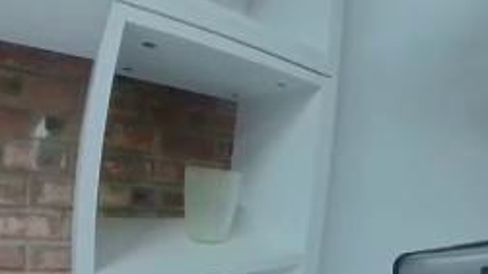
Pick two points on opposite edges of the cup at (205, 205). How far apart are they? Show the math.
Real size ≈ 6.7 cm
Opposite edges: (185, 205), (238, 205)
Size in the image = 238 - 185 = 53 px
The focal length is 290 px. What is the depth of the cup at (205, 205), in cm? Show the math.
Distance from the camera = focal length · real size / size in the image = 290 · 6.7 / 53 = 36.7 cm
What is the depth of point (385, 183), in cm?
51.8
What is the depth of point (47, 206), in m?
0.42
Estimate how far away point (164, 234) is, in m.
0.38
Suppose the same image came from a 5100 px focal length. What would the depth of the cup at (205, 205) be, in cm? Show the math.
Distance from the camera = focal length · real size / size in the image = 5100 · 6.7 / 53 = 644.7 cm
